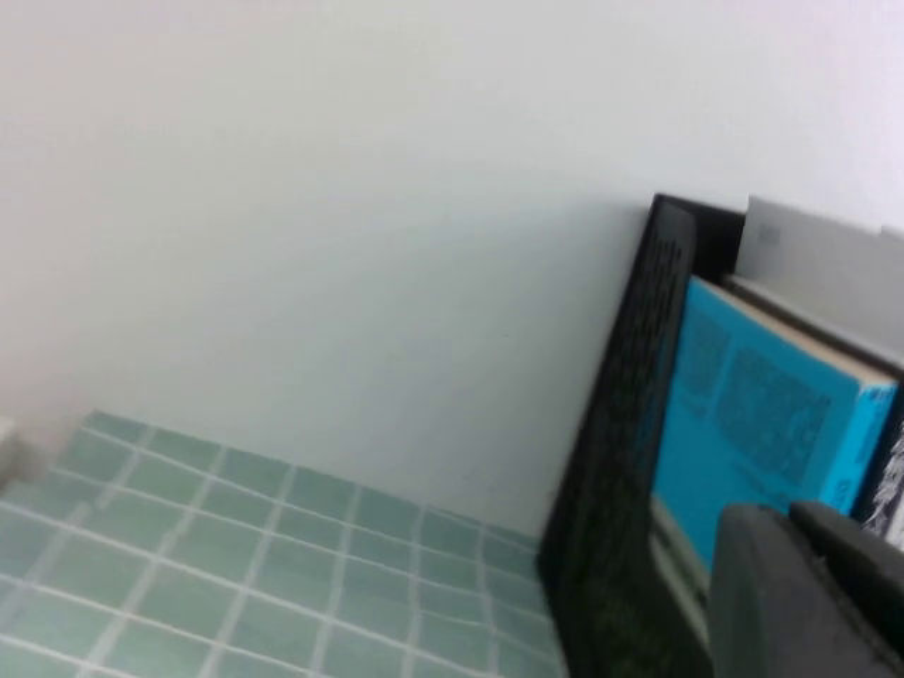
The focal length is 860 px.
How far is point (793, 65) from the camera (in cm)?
56.2
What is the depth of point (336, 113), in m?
0.559
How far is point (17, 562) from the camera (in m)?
0.444
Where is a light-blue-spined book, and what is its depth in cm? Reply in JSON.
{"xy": [777, 415], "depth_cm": 36.3}
